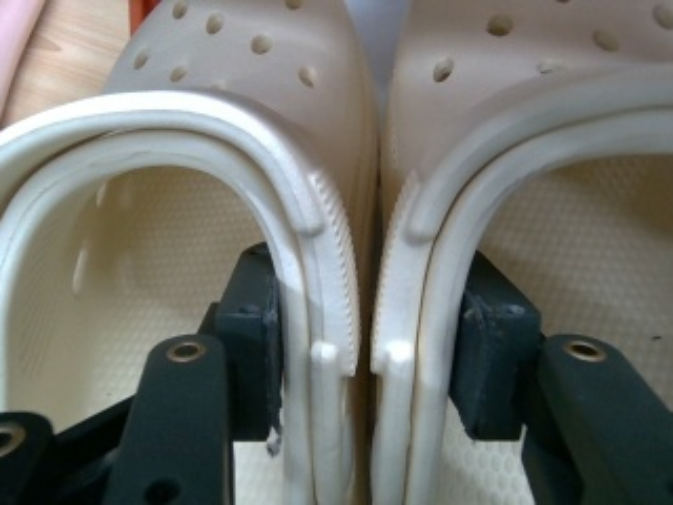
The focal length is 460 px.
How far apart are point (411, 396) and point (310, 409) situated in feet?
0.06

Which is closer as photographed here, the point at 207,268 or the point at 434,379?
the point at 434,379

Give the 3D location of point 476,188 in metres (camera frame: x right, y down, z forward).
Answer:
(0.020, -0.009, 0.067)

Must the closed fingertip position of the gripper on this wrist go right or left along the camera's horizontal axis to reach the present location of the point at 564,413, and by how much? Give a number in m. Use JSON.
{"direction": "right", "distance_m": 0.024}

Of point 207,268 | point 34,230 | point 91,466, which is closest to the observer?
point 91,466

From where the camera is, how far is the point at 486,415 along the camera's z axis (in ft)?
0.24

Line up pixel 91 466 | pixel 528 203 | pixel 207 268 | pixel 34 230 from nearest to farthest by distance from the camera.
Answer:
pixel 91 466
pixel 34 230
pixel 528 203
pixel 207 268

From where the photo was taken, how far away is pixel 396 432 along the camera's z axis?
0.259 feet

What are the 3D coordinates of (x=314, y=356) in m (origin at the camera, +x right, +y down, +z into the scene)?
(-0.004, 0.018, 0.077)

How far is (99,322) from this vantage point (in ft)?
0.47

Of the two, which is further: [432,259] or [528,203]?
[528,203]

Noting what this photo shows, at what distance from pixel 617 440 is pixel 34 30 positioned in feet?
1.25

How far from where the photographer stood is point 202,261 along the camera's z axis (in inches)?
6.19

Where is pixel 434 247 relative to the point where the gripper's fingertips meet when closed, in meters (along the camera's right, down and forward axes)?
(0.010, -0.007, -0.041)

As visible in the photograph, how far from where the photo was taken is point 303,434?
0.08 m

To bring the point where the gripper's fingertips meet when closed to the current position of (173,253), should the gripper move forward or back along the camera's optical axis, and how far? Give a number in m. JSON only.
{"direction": "forward", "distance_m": 0.047}

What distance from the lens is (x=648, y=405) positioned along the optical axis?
58 mm

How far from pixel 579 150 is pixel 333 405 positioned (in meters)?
0.06

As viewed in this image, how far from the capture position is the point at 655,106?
0.202ft

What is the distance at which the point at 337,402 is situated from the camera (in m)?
0.08

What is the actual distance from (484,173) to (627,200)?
90 mm

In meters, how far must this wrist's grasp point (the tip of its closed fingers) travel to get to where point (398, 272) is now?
0.04

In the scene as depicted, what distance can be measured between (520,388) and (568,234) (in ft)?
0.24

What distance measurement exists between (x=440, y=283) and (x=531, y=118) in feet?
0.09

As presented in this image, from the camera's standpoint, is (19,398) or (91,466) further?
(19,398)

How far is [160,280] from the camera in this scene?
156mm

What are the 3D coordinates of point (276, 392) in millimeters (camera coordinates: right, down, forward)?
(-10, 23, 76)
